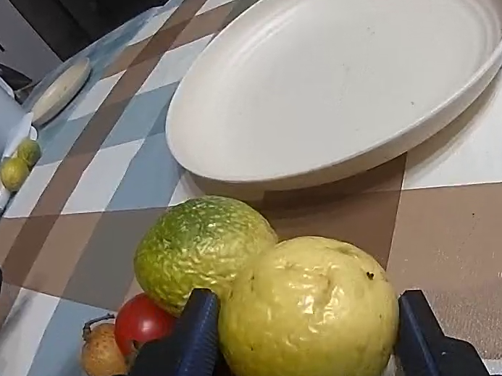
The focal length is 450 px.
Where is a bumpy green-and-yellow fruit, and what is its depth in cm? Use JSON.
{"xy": [203, 248], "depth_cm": 13.6}
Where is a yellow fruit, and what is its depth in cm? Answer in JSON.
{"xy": [308, 324], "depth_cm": 9.8}
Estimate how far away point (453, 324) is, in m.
0.126
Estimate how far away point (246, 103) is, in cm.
25.3
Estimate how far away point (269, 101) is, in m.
0.243
